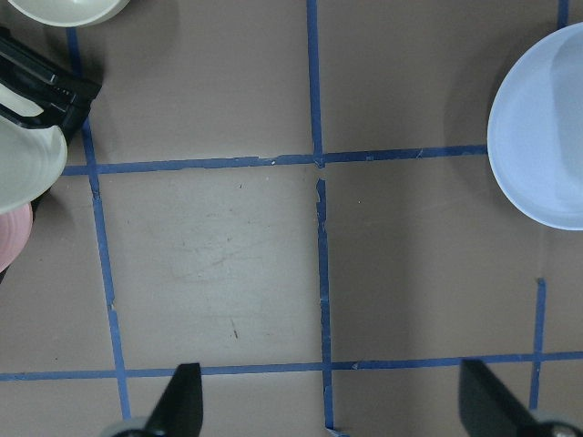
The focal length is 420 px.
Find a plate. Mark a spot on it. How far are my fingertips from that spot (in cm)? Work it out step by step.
Where the fingertips would meet: pixel (326, 371), depth ≈ 16.0 cm
Plate: pixel (535, 125), depth ≈ 42.9 cm
Ahead = object depth − fingertip depth = 42.9 − 16.0 = 26.9 cm
Right of the fingertips ≈ 23.3 cm
Down from the fingertips ≈ -15.4 cm
Straight-line distance = √(ahead² + right² + down²) = √(26.9² + 23.3² + (-15.4)²) = 38.8 cm
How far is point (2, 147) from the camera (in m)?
0.40
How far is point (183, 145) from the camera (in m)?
0.44
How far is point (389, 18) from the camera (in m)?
0.41
